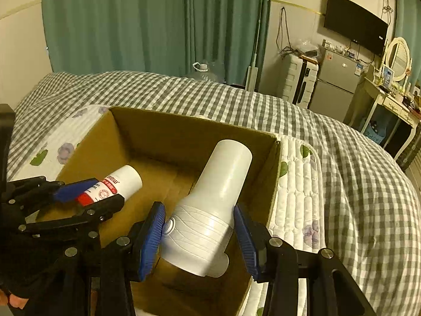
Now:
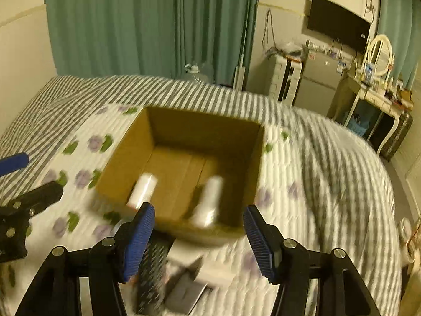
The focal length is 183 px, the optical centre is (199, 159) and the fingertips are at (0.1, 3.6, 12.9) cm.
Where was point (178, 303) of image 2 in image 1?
out of view
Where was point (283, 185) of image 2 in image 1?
[299, 224]
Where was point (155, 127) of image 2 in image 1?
[127, 135]
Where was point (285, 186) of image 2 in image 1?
[301, 225]
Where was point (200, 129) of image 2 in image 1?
[188, 139]
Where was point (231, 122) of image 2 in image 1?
[233, 131]
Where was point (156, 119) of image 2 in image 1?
[127, 124]
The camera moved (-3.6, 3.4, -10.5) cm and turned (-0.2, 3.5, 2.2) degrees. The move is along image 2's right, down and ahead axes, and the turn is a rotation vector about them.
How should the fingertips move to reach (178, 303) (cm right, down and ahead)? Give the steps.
Same point in image 1: out of view, so can't triangulate
Estimated depth ≈ 19.2 cm
Right of the camera ≈ -2.9 cm
Down from the camera ≈ 19.8 cm
Offset = (right, down, depth) − fingertips = (-2.9, 19.8, 19.2) − (0.1, 3.6, 12.9) = (-3.0, 16.2, 6.3) cm
Between the fingers? no
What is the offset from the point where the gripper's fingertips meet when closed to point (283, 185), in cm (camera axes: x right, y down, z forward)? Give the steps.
Same point in image 1: (299, 224)
Lens distortion: too large to triangulate
Estimated depth ≈ 32.2 cm
Right of the camera ≈ 16.1 cm
Down from the camera ≈ 5.0 cm
Offset = (right, down, depth) − fingertips = (16.1, 5.0, 32.2) − (0.1, 3.6, 12.9) = (16.0, 1.4, 19.3) cm
Between the fingers? no
